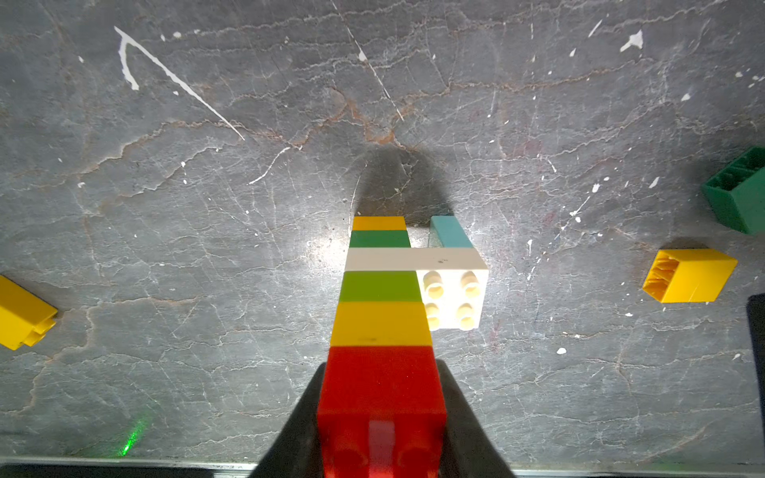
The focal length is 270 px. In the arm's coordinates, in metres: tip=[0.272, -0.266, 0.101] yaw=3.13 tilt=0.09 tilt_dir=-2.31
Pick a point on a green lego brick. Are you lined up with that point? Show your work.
Green lego brick: pixel (370, 286)
Where the gripper would land: (373, 252)
Gap right in the image: about -0.003 m
Gap up in the image: about 0.023 m (measured parallel to the ground, though from here the point appears below the landing spot)
Image right, in the arm's axes = (cos(yaw), sin(yaw)) = (cos(3.13), sin(3.13)) = (-1.000, 0.012)
Image up, in the arm's axes = (-sin(yaw), cos(yaw)) = (-0.012, -1.000)
Move = gap right * image right + gap up * image up = -0.003 * (-1.000, 0.012) + 0.023 * (-0.012, -1.000) = (0.003, -0.023) m
New position = tip + move = (0.272, -0.266) + (0.003, -0.023) = (0.275, -0.289) m
Length of the move = sqrt(0.003^2 + (-0.023)^2) = 0.023 m
Lined up (within 0.02 m)? 0.023 >= 0.02, so no
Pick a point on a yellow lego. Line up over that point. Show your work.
Yellow lego: pixel (689, 274)
Where the gripper would land: (373, 252)
Gap right in the image: about 0.207 m
Gap up in the image: about -0.013 m
Image right, in the arm's axes = (cos(yaw), sin(yaw)) = (cos(3.13), sin(3.13)) = (-1.000, 0.012)
Image up, in the arm's axes = (-sin(yaw), cos(yaw)) = (-0.012, -1.000)
Move = gap right * image right + gap up * image up = 0.207 * (-1.000, 0.012) + (-0.013) * (-0.012, -1.000) = (-0.207, 0.015) m
New position = tip + move = (0.272, -0.266) + (-0.207, 0.015) = (0.065, -0.251) m
Length of the move = sqrt((-0.207)^2 + 0.015^2) = 0.208 m
Lined up already (within 0.02 m)? 0.208 >= 0.02, so no
